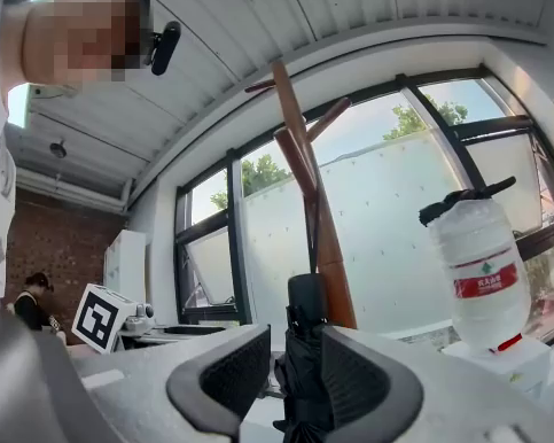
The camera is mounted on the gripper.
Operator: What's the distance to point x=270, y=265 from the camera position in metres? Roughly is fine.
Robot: About 1.3 m.
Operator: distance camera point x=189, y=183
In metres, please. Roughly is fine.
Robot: It's about 2.1 m away.
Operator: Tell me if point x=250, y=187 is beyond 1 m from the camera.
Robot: Yes
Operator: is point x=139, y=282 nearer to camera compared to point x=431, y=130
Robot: No
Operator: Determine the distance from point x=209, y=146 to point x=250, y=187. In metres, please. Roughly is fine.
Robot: Approximately 0.6 m.
